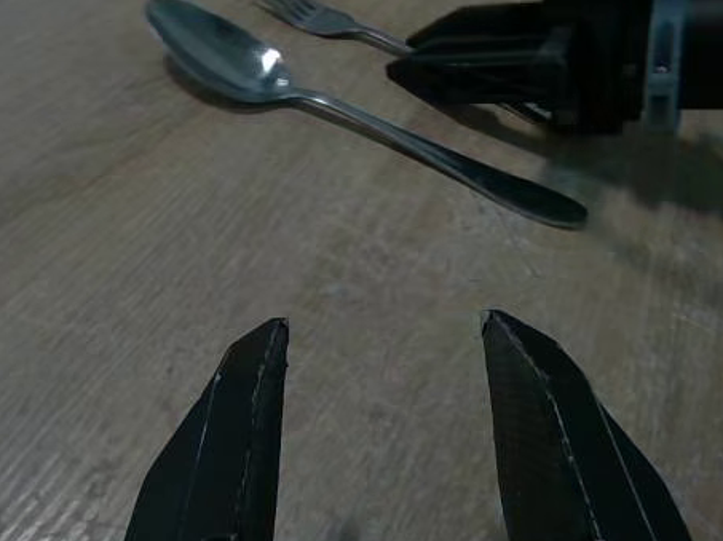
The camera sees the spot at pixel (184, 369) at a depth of 7 inches.
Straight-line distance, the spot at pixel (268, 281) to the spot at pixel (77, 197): 3 inches.
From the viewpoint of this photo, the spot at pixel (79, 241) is 8 inches away.
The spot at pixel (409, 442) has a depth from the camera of 8 inches.
